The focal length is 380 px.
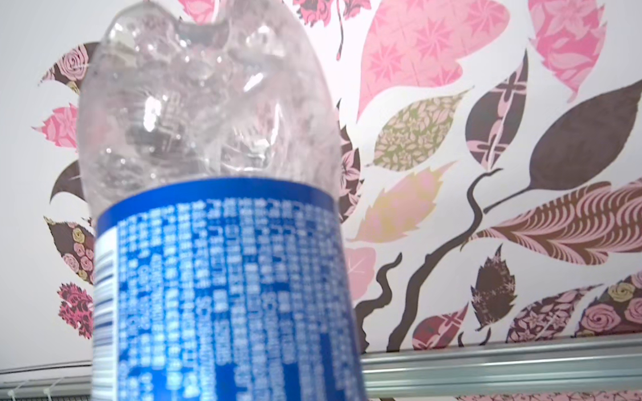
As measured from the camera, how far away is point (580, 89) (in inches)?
13.41

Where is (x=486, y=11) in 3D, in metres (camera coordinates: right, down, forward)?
(0.118, -0.131, 0.335)

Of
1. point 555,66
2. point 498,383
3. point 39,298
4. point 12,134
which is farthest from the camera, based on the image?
point 39,298

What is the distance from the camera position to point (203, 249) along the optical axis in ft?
0.19

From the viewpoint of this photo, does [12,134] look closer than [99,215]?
No

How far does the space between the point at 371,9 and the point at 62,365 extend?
618 mm

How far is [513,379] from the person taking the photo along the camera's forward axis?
0.37m

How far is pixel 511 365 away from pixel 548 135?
0.593 feet

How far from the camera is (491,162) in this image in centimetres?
36.3

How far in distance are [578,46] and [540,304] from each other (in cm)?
20.0

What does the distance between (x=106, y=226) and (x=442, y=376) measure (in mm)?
381

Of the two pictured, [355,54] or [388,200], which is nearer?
[355,54]

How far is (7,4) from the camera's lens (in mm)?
387

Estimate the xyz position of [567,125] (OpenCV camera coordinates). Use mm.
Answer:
(180, -52, 348)

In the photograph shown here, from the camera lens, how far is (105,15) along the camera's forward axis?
1.231 feet

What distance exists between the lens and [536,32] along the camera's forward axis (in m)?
0.34

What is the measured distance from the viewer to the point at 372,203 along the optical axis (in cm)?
38.7
